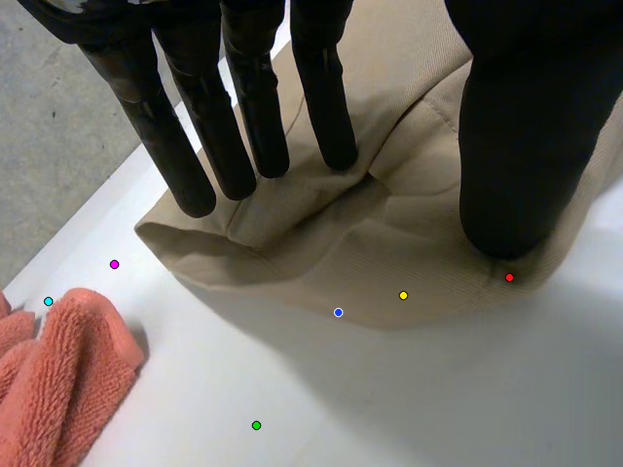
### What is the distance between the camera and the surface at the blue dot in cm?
about 13.1 cm

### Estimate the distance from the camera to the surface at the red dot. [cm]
about 10.7 cm

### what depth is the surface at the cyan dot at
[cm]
about 34.1 cm

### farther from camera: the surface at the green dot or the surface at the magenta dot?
the surface at the magenta dot

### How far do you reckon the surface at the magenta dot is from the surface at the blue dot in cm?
about 23.0 cm

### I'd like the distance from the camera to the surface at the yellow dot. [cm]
about 12.1 cm

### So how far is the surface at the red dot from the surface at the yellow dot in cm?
about 3.1 cm

